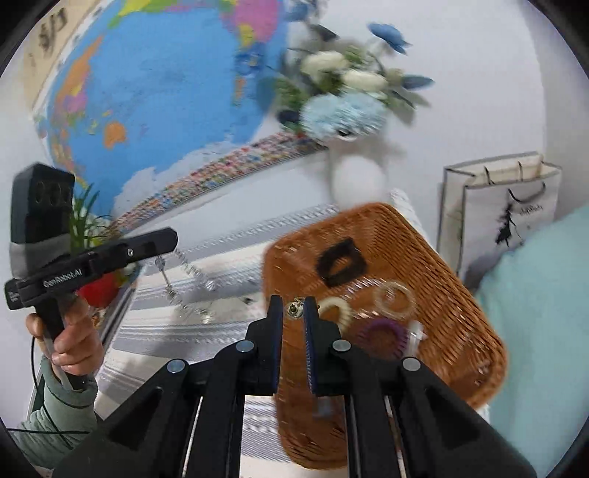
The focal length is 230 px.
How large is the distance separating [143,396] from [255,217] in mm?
467

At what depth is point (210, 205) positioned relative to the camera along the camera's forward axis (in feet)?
1.607

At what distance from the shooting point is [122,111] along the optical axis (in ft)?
1.094

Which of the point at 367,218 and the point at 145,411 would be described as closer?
the point at 145,411

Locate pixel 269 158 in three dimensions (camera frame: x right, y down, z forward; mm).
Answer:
(-46, -165, 412)

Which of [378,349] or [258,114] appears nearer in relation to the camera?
[378,349]

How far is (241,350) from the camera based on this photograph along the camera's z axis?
0.250ft

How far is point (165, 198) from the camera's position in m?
0.482

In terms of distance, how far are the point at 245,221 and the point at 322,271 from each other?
0.883 feet

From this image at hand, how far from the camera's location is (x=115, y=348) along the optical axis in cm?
38.4

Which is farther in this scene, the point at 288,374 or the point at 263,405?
the point at 263,405

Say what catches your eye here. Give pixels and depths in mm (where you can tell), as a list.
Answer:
- paper bag [504, 210]
- purple ring [383, 330]
- chain [170, 292]
- wicker basket [441, 294]: 187 mm
- black ring [340, 261]
- red pot plant [93, 291]

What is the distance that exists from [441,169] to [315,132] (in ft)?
0.987

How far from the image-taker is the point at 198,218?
513 millimetres

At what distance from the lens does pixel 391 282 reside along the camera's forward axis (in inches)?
9.72

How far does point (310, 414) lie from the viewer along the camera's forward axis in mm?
164

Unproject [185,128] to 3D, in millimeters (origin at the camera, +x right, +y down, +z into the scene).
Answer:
(-217, -232, 372)

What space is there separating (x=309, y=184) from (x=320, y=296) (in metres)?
0.242
